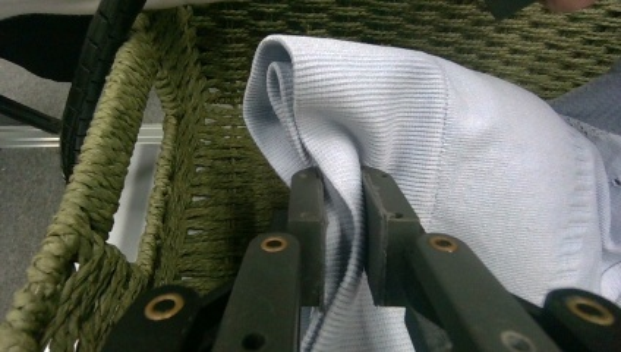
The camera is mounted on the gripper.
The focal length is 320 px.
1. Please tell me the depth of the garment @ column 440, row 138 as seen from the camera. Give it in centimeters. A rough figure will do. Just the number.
12
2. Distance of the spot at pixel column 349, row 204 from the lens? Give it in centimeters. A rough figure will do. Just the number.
9
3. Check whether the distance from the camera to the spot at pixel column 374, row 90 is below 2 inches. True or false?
False.
